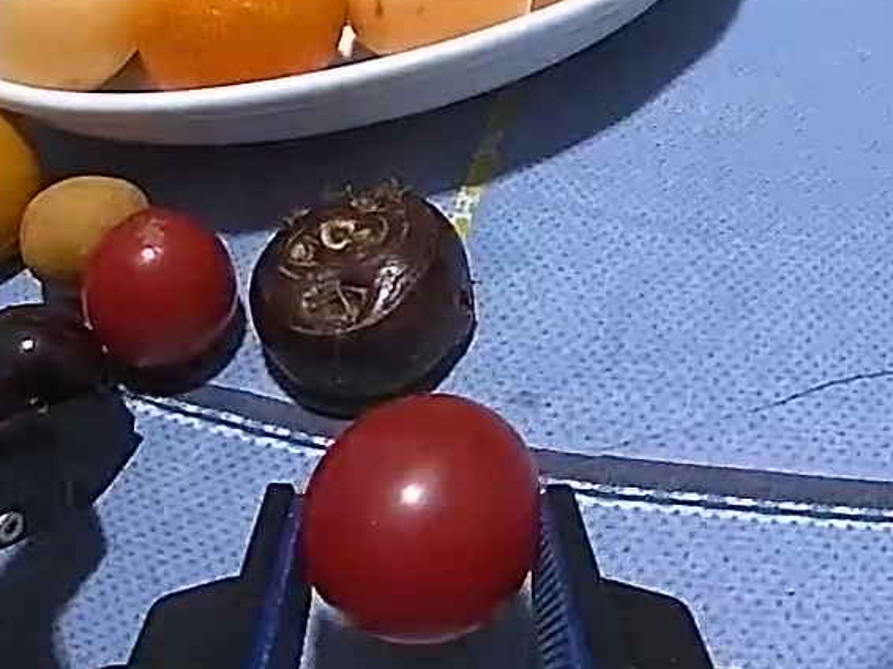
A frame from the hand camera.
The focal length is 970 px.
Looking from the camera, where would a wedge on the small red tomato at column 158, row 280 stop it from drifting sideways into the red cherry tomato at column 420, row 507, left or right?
right
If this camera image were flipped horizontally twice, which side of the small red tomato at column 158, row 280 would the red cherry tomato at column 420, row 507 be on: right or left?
right
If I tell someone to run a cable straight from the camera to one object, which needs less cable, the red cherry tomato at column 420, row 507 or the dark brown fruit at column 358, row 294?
the red cherry tomato
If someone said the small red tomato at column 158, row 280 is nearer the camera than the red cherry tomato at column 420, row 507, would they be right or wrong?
wrong
